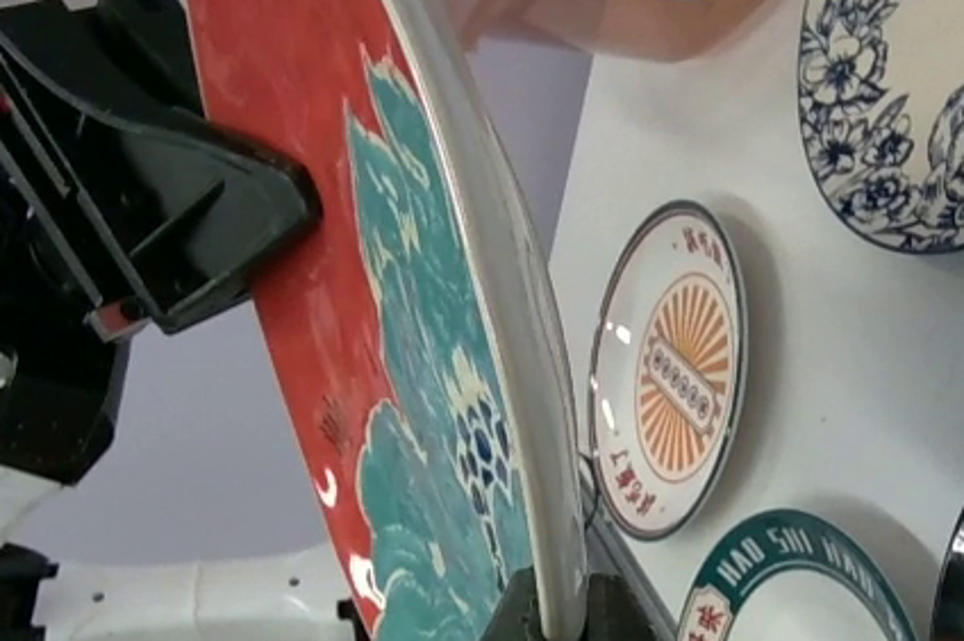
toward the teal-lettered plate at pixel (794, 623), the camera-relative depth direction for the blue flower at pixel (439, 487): farther
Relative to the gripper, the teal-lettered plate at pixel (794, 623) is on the right.
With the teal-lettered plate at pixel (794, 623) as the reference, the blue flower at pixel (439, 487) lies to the left in the picture.
